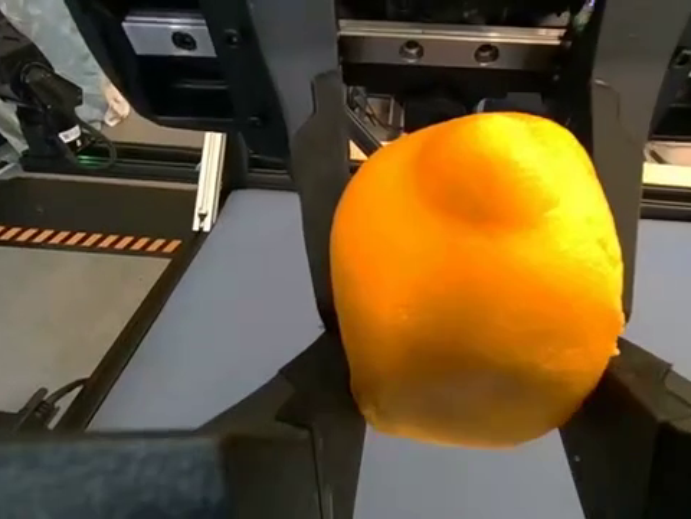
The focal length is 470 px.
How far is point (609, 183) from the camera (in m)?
0.098
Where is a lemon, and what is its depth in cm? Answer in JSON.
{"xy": [475, 281], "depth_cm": 6.5}
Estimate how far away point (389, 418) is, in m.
0.078
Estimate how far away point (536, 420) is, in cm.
7.4
